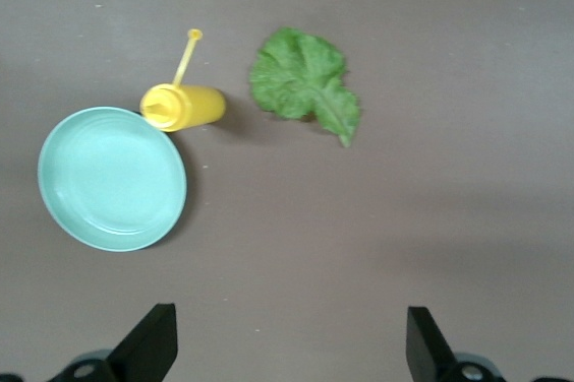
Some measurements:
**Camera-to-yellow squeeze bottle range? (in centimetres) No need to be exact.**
Roughly 40 centimetres.

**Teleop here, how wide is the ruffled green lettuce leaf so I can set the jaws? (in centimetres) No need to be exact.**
Somewhere near 15 centimetres.

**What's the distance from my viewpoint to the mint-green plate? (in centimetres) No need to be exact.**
That's 54 centimetres.

